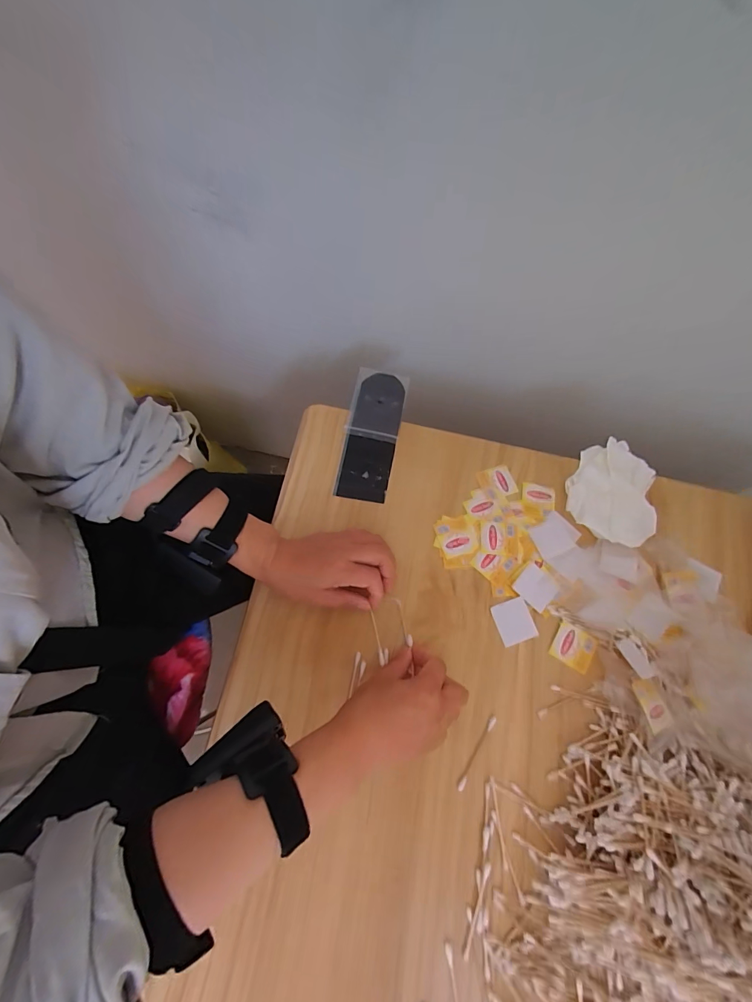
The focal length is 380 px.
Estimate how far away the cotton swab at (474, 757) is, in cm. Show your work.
Edge pixels: (494, 716), (457, 791)
Physical size ≈ 7.9 cm
Size in pixels = √((494 - 457)² + (791 - 716)²) = 84 px
Depth = focal length × physical size / size in pixels = 380 × 7.9 / 84 = 35.7 cm
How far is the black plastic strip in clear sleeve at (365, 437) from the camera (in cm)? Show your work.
Edge pixels: (385, 372), (358, 500)
Physical size ≈ 15.9 cm
Size in pixels = √((385 - 358)² + (500 - 372)²) = 131 px
Depth = focal length × physical size / size in pixels = 380 × 15.9 / 131 = 46.1 cm
